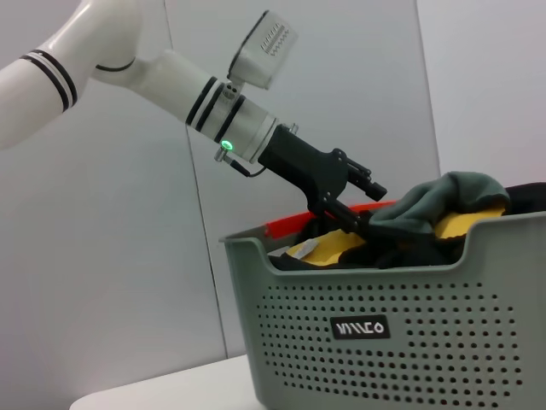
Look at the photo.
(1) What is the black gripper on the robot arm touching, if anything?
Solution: Cloth in the basket
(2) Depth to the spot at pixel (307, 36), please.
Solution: 0.756 m
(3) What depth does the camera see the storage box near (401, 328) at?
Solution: 0.447 m
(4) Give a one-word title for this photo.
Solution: Laundry
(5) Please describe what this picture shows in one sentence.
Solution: A white robot arm with a black gripper reaches into a grey-green perforated plastic basket filled with black, yellow, green and red items that look like cloth, in front of a pale panelled wall.
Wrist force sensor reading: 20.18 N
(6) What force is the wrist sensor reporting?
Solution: The wrist sensor is reporting a force of 20.18 N.
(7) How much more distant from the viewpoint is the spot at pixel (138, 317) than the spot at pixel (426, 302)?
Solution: 0.286 m
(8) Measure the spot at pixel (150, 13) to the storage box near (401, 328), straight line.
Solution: 0.520 m
